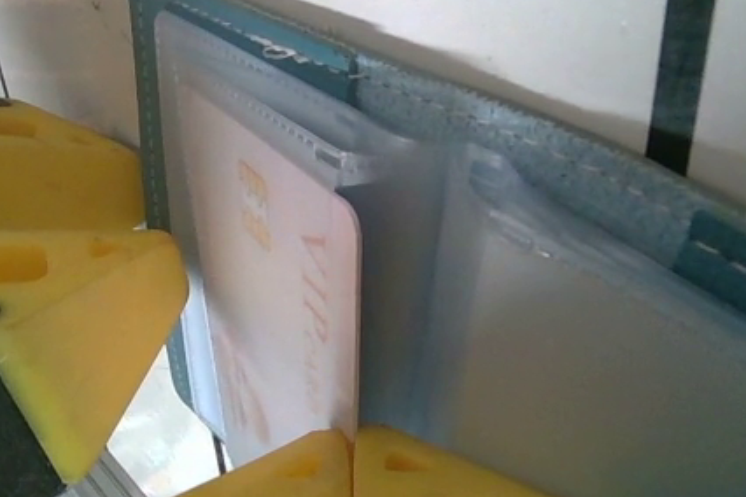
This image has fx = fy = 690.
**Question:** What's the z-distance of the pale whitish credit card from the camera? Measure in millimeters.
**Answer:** 95 millimetres

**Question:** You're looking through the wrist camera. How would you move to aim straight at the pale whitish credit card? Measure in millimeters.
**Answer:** 10 millimetres to the left, then 28 millimetres up

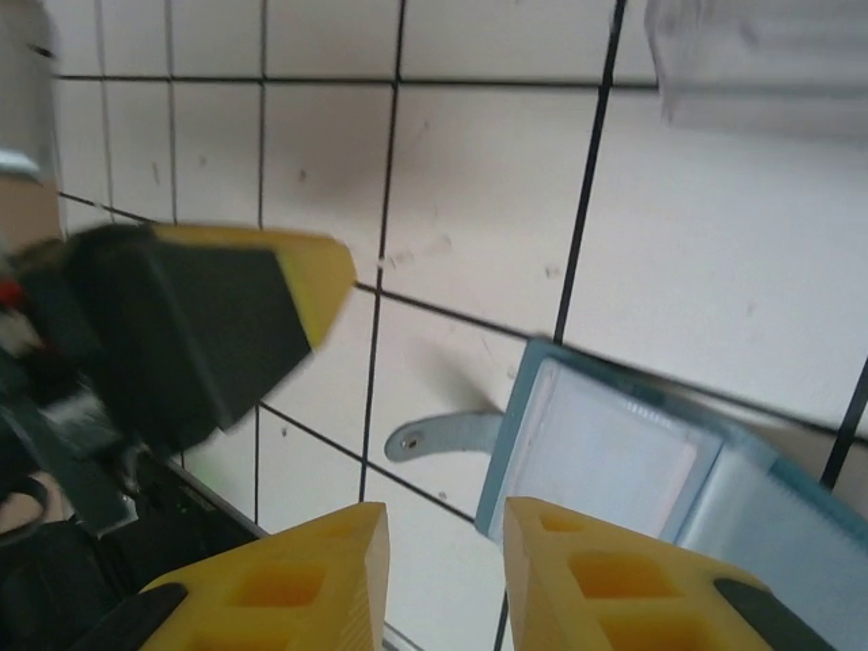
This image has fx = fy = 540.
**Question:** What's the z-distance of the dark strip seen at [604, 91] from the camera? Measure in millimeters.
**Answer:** 192 millimetres

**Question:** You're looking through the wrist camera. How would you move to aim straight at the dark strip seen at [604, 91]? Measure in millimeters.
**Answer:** 59 millimetres to the right, then 64 millimetres up

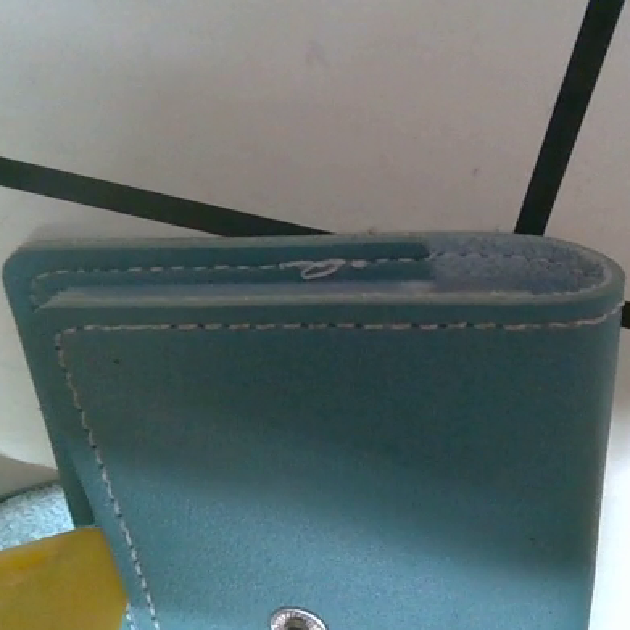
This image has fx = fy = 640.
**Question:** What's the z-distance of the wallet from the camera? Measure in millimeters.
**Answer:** 77 millimetres

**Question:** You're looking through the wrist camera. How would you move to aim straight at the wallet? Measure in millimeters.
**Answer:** 9 millimetres to the left, then 25 millimetres up

